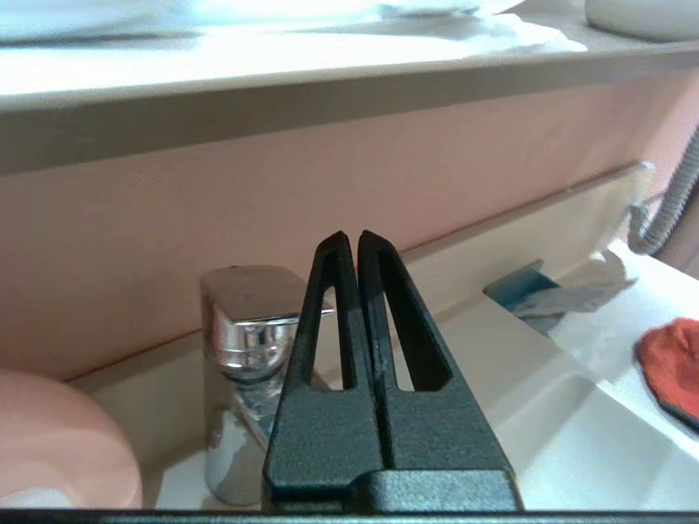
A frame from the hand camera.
In camera coordinates, point (164, 48) has a depth of 0.084 m.
The depth of point (102, 206) is 0.206 m.
Given point (563, 276) and point (498, 217), the farther one from the lens is point (563, 276).
